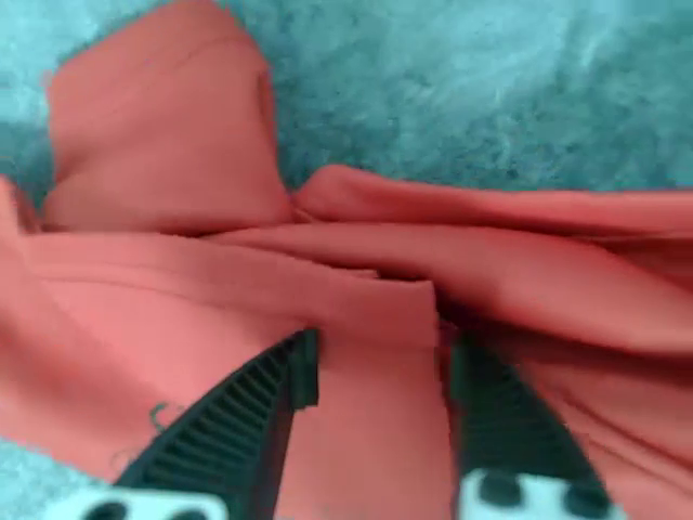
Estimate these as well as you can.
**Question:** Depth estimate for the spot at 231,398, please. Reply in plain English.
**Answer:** 102 mm from the camera.

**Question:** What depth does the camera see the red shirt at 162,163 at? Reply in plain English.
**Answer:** Estimated at 135 mm.

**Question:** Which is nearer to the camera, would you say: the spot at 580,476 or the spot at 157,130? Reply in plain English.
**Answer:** The spot at 580,476, it seems.

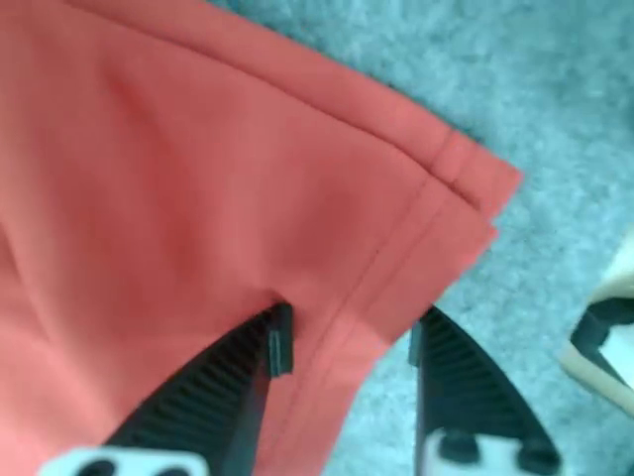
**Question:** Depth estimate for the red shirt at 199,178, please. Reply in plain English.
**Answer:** 98 mm from the camera.

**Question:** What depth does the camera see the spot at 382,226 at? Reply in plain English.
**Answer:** Estimated at 102 mm.

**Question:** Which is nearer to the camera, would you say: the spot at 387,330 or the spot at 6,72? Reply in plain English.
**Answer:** The spot at 6,72, it seems.

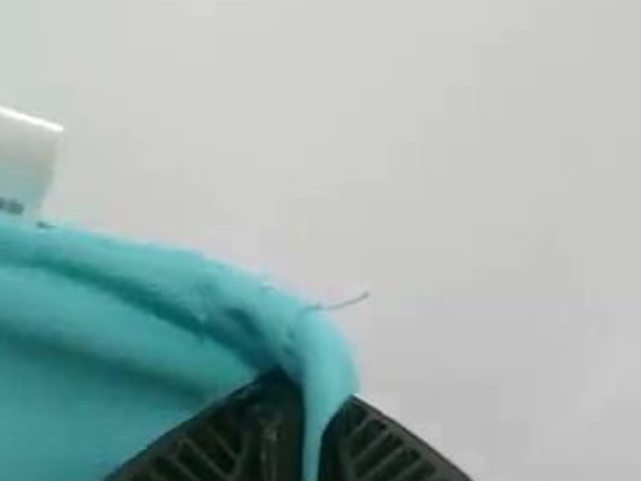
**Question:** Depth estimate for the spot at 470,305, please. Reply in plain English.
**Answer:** 563 mm from the camera.

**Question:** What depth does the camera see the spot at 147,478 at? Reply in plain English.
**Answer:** Estimated at 100 mm.

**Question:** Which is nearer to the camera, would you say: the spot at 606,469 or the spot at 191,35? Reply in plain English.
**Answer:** The spot at 191,35, it seems.

